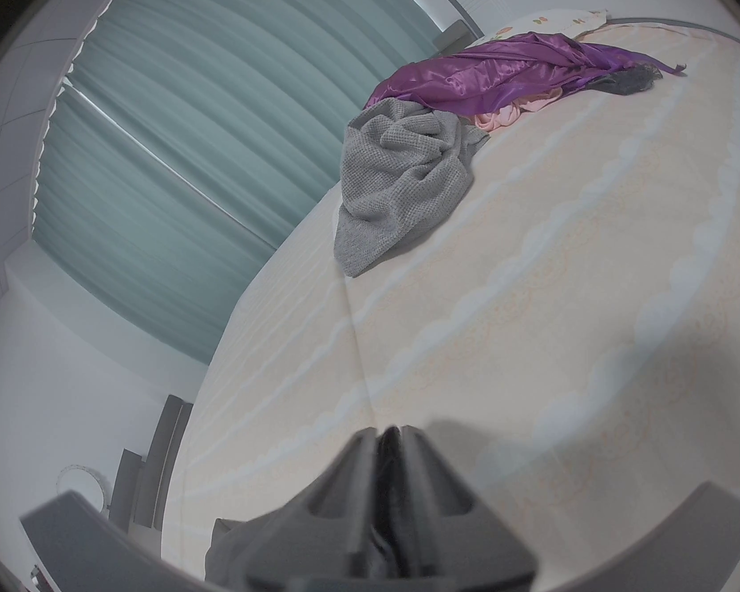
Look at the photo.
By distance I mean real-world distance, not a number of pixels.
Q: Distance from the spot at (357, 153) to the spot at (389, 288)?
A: 13.8 cm
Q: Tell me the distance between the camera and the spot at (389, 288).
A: 19.7 cm
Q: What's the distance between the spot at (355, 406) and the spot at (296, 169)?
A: 146.6 cm
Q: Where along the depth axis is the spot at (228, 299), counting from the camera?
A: 173.5 cm
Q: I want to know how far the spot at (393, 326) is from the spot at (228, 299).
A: 196.3 cm
